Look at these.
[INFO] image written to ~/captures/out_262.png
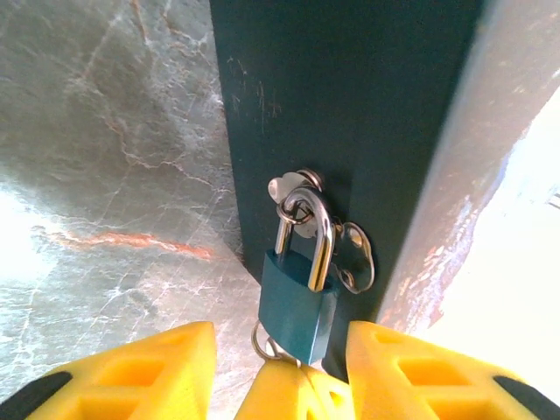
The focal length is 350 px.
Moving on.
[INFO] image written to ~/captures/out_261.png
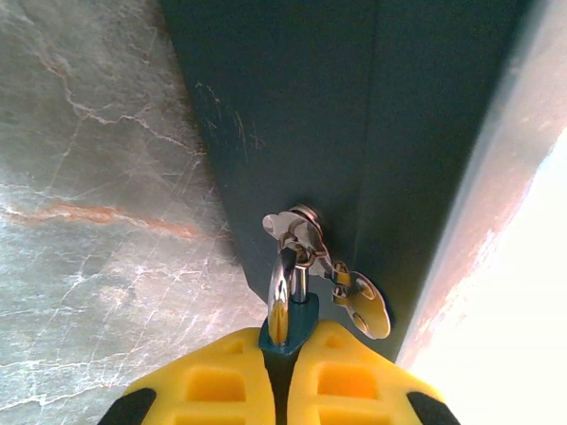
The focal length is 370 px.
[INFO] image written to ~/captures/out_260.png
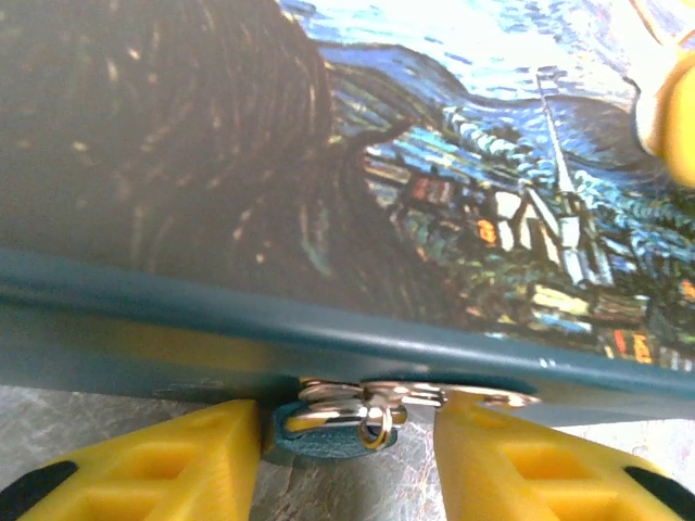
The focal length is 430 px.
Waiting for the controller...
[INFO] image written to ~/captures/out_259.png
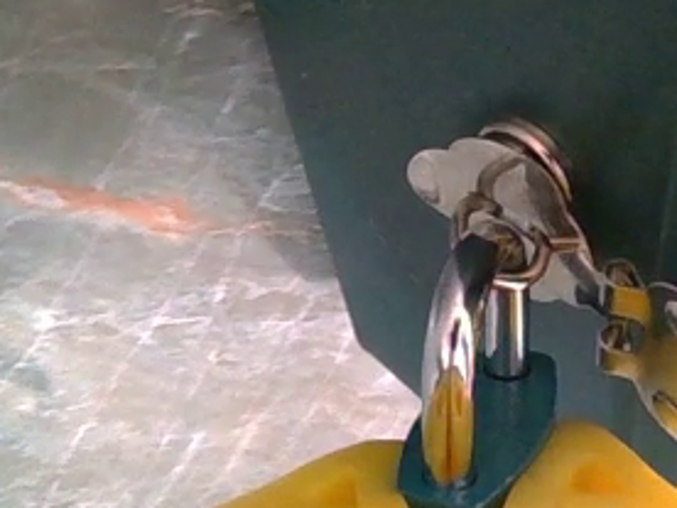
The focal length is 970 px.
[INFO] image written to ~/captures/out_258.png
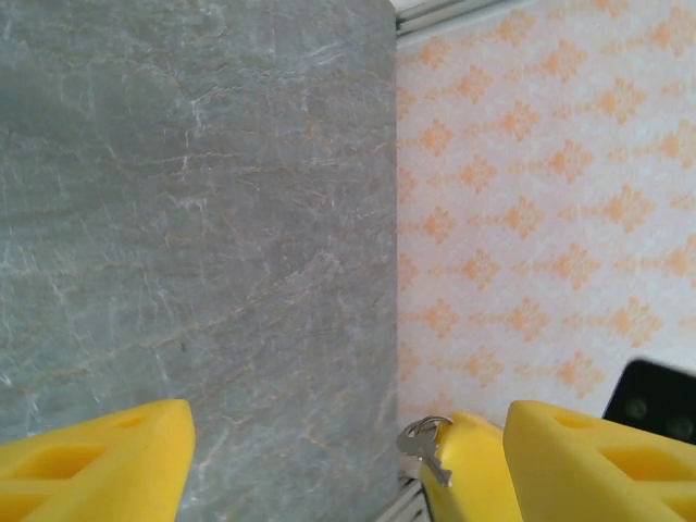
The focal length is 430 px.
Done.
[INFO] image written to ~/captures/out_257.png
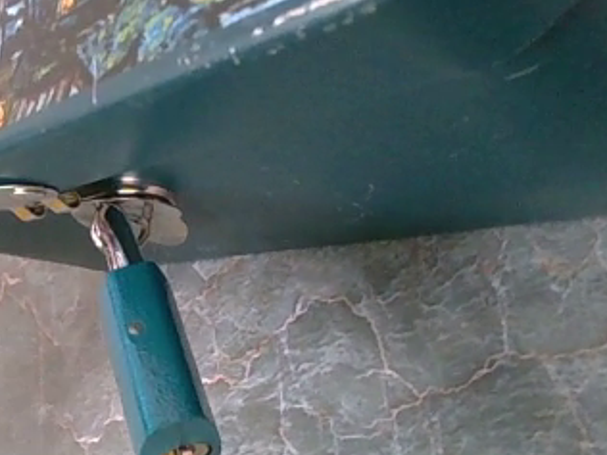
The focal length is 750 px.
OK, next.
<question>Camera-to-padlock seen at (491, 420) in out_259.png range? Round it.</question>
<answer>About 9cm.</answer>
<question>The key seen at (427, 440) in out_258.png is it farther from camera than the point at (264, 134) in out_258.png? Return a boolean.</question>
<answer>False</answer>
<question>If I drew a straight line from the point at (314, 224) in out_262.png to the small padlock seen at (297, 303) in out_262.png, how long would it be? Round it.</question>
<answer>About 2cm.</answer>
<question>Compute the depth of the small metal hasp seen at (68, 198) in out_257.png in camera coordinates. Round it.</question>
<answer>About 10cm.</answer>
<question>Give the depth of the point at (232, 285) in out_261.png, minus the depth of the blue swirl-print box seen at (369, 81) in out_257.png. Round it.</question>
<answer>11cm.</answer>
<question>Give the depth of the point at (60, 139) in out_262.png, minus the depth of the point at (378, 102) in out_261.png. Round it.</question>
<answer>3cm.</answer>
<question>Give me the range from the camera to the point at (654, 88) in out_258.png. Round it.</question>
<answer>About 53cm.</answer>
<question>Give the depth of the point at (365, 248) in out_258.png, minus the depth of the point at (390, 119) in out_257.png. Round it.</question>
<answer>46cm.</answer>
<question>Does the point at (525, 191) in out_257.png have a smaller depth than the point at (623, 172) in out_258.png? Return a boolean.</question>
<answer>True</answer>
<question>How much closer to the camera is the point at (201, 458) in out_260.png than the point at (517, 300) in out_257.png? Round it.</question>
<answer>5cm.</answer>
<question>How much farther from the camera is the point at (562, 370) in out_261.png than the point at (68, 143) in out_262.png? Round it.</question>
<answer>48cm.</answer>
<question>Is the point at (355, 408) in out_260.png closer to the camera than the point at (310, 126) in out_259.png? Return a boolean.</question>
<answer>True</answer>
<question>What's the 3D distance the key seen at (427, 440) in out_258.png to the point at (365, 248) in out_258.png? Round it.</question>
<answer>About 40cm.</answer>
